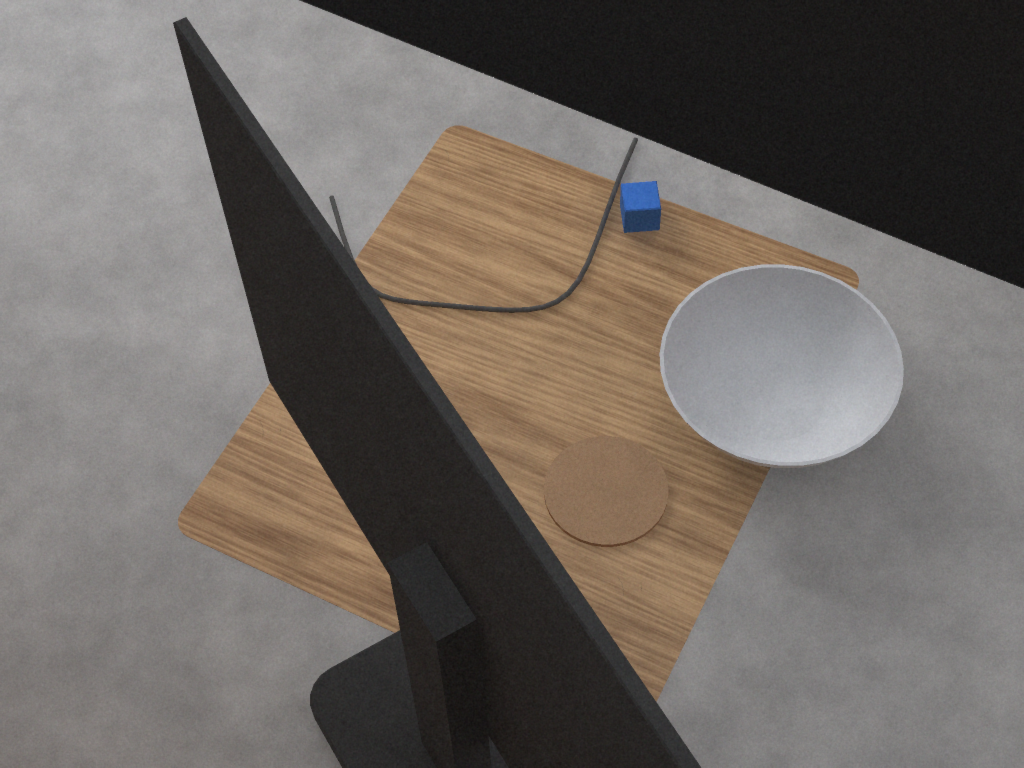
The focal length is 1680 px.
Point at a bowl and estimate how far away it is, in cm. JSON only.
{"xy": [781, 365], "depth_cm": 131.8}
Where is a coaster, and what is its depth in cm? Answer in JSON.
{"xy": [606, 491], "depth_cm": 126.0}
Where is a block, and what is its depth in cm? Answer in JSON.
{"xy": [640, 206], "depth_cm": 137.5}
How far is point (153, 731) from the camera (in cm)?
117.1
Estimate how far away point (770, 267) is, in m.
1.31
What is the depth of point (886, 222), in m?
1.86
